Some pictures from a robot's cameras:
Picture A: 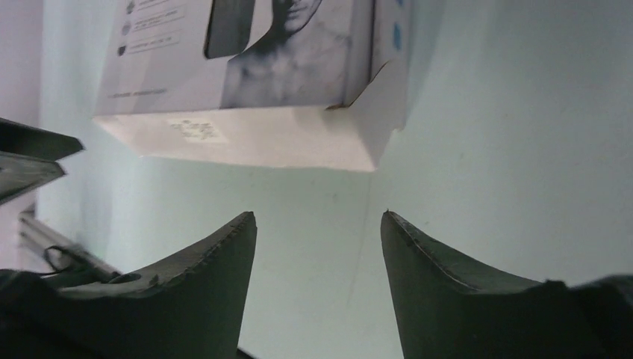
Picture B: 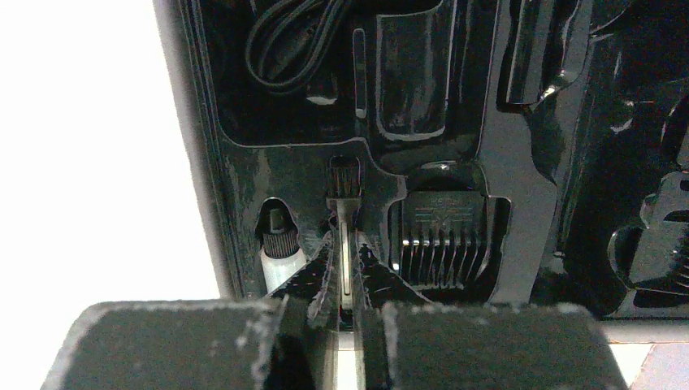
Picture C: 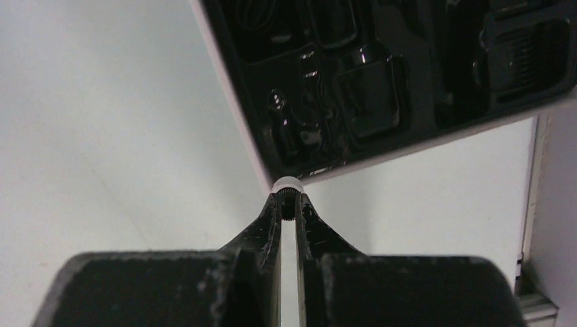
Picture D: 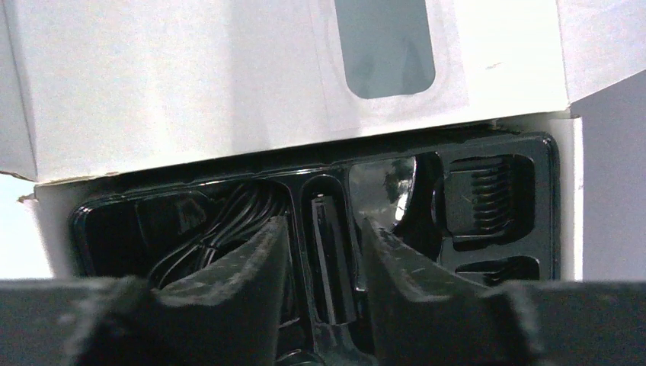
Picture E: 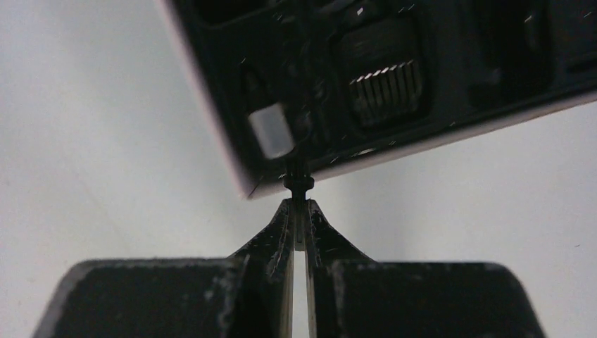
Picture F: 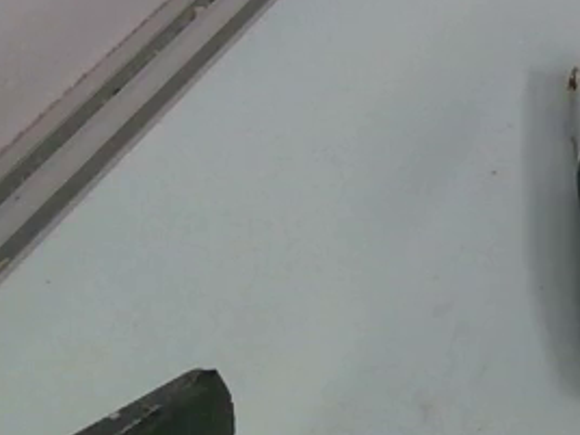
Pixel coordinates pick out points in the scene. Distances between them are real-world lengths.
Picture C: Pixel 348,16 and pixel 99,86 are 0.223 m apart.
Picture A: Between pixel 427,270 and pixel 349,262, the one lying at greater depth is pixel 349,262.
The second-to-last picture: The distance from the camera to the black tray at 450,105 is 0.175 m.
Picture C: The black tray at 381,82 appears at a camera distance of 0.225 m.
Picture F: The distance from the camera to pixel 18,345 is 0.386 m.
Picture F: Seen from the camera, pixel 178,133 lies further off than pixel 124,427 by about 0.327 m.
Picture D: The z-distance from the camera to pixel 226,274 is 0.079 m.
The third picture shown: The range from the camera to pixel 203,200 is 0.307 m.
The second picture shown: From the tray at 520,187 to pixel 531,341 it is 0.127 m.
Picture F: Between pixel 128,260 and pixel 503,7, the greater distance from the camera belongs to pixel 503,7.
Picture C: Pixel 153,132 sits 0.277 m from the camera.
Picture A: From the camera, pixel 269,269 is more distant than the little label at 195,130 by 0.071 m.
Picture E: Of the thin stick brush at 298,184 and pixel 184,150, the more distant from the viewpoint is pixel 184,150.
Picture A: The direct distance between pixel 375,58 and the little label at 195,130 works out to 0.146 m.
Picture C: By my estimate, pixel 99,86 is 0.258 m from the camera.
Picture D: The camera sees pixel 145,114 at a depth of 0.143 m.
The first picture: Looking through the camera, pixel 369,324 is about 0.261 m away.
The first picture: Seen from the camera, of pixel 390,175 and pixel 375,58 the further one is pixel 390,175.
